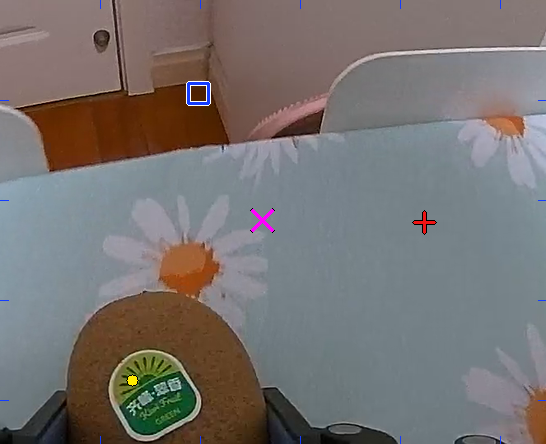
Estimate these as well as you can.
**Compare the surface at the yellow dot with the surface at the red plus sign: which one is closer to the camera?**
The surface at the yellow dot

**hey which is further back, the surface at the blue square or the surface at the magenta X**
The surface at the blue square

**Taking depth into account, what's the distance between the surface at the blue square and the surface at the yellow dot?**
Approximately 127.0 cm

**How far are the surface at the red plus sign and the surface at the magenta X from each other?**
Approximately 6.0 cm

